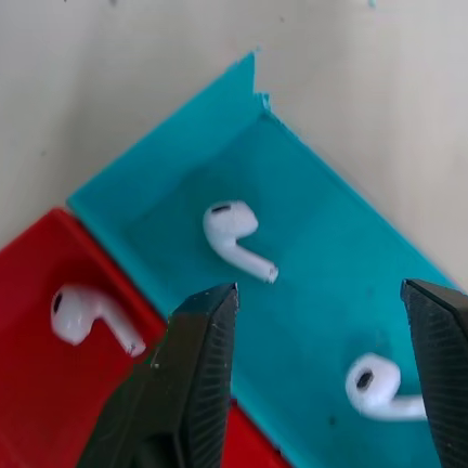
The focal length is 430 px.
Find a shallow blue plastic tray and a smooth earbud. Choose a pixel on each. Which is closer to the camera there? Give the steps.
Shallow blue plastic tray: at (332, 309), depth ≈ 15.6 cm
Smooth earbud: at (373, 381), depth ≈ 12.5 cm
Depths: 12.5 < 15.6
Closer: smooth earbud
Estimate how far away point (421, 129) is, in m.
0.185
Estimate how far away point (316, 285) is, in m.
0.158
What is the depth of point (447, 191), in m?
0.180
